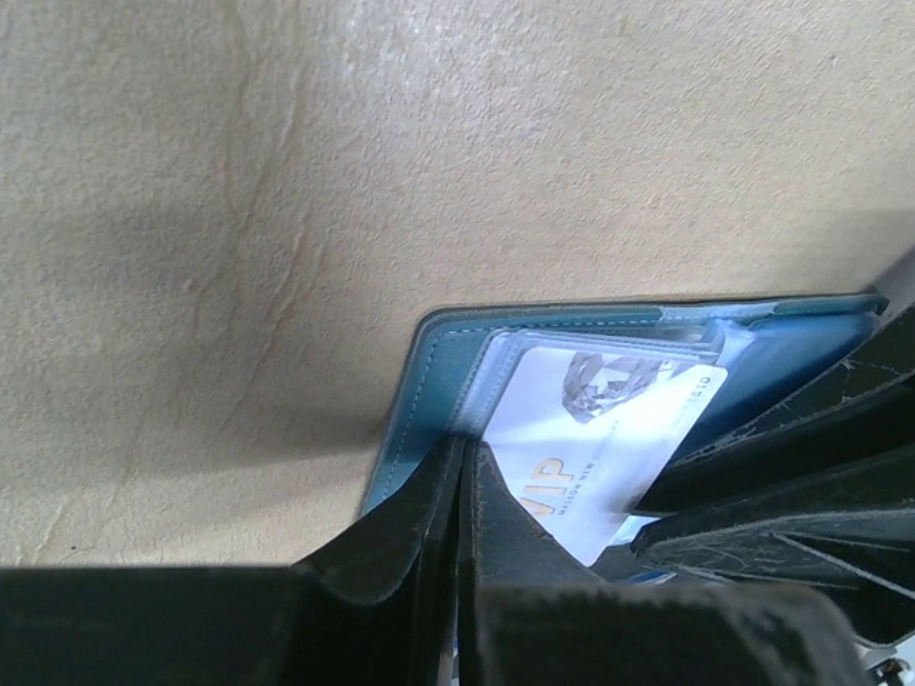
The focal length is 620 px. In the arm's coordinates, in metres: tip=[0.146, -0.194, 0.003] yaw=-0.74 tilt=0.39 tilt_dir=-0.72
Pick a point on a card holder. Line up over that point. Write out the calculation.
Card holder: pixel (435, 375)
Where the gripper would land: (455, 432)
Gap right in the image ≈ -0.005 m
Gap up in the image ≈ 0.029 m
Image right, in the arm's axes = (cos(yaw), sin(yaw)) = (cos(-0.74), sin(-0.74)) = (0.738, -0.674)
Image up, in the arm's axes = (-sin(yaw), cos(yaw)) = (0.674, 0.738)
Move = gap right · image right + gap up · image up = -0.005 · (0.738, -0.674) + 0.029 · (0.674, 0.738) = (0.016, 0.025) m
Goal = tip + move = (0.146, -0.194) + (0.016, 0.025) = (0.162, -0.169) m
Distance to move = √(0.016² + 0.025²) = 0.030 m
Lined up already (within 0.02 m)? 0.030 ≥ 0.02, so no
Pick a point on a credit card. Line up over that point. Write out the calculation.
Credit card: pixel (602, 436)
Where the gripper would land: (455, 432)
Gap right in the image ≈ 0.034 m
Gap up in the image ≈ -0.002 m
Image right, in the arm's axes = (cos(yaw), sin(yaw)) = (cos(-0.74), sin(-0.74)) = (0.738, -0.674)
Image up, in the arm's axes = (-sin(yaw), cos(yaw)) = (0.674, 0.738)
Move = gap right · image right + gap up · image up = 0.034 · (0.738, -0.674) + (-0.002) · (0.674, 0.738) = (0.024, -0.024) m
Goal = tip + move = (0.146, -0.194) + (0.024, -0.024) = (0.170, -0.218) m
Distance to move = √(0.024² + (-0.024)²) = 0.034 m
Lined up already (within 0.02 m)? 0.034 ≥ 0.02, so no
